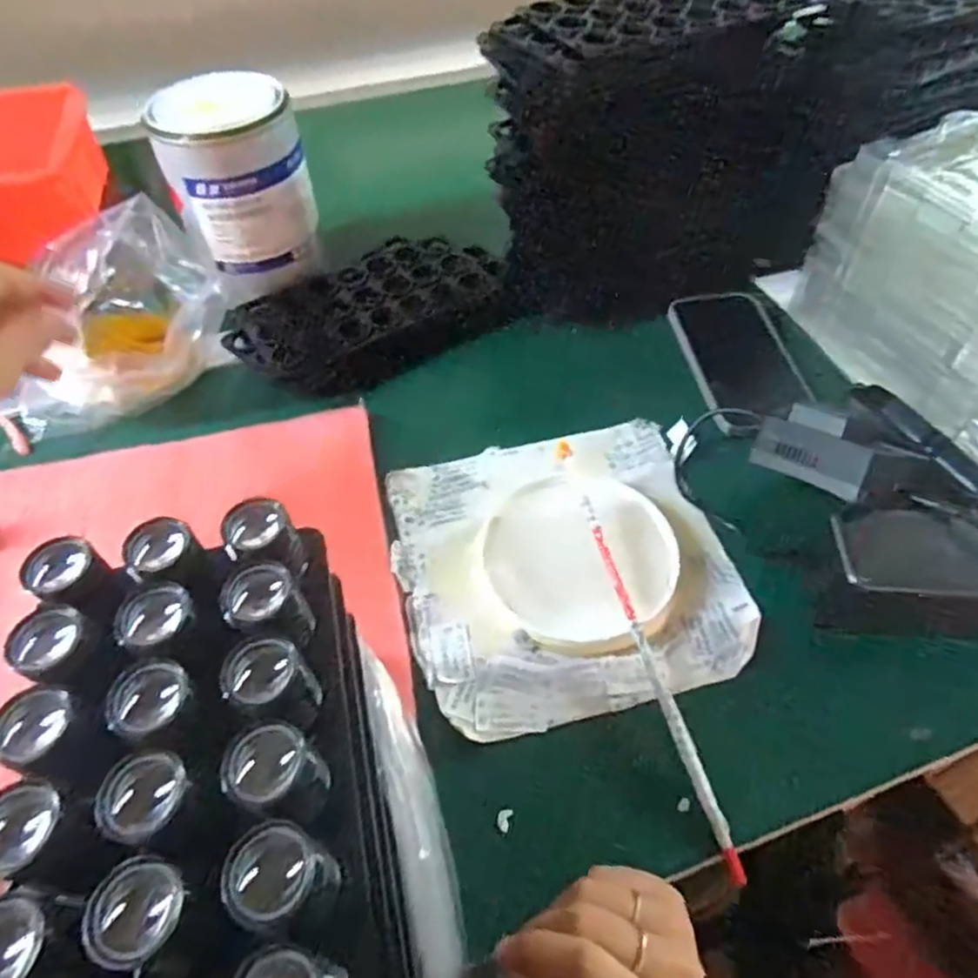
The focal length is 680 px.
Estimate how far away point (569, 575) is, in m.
0.405
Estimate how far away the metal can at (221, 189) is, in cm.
53.0
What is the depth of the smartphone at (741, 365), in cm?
53.1
